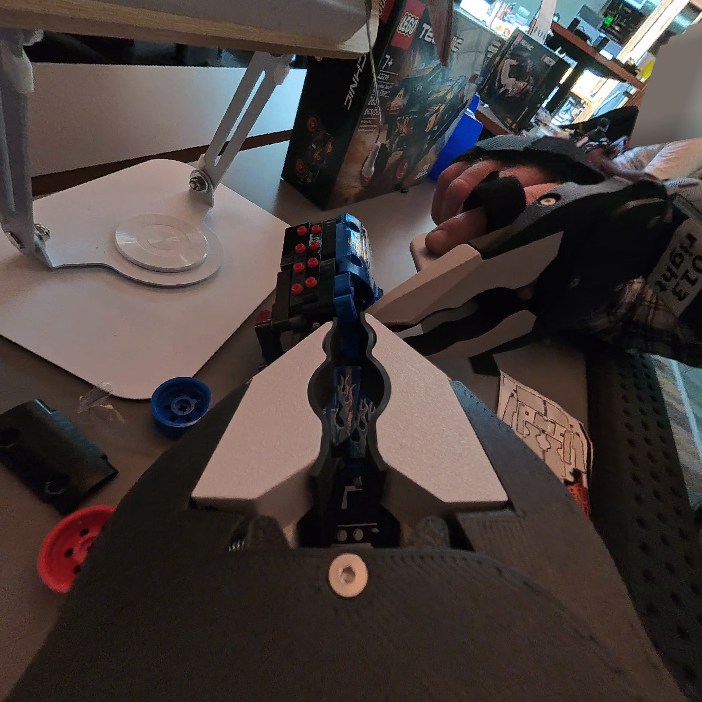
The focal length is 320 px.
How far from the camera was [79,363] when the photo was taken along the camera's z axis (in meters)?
0.180

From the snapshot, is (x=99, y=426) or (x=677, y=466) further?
(x=677, y=466)

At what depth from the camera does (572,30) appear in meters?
1.914

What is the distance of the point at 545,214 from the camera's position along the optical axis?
136 mm

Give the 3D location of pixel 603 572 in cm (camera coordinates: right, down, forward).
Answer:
(4.2, 3.7, 5.3)

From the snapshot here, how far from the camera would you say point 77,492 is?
5.65 inches

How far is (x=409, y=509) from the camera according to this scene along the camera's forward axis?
6.8 centimetres

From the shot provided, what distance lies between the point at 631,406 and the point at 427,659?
432 millimetres

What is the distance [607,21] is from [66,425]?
609.7cm

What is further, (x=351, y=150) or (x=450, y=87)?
(x=450, y=87)

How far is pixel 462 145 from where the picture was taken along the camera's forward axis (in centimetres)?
51.7

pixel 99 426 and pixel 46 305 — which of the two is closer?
pixel 99 426

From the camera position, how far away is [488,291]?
0.191 metres

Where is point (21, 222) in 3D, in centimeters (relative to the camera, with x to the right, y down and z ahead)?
(-17.6, -6.9, 17.0)

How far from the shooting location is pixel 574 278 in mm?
166

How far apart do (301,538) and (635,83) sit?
9.475ft

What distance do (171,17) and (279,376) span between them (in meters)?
0.136

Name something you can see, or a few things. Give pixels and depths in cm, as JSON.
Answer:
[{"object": "sticker sheet", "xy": [545, 435], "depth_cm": 30.4}, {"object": "model", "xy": [324, 262], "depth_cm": 16.1}, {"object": "blue wheel", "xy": [180, 404], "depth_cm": 18.2}, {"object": "white stand", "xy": [106, 303], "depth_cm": 20.6}, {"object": "dark box", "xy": [365, 111], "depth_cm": 30.0}, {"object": "red wheel", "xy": [69, 545], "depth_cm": 13.4}]
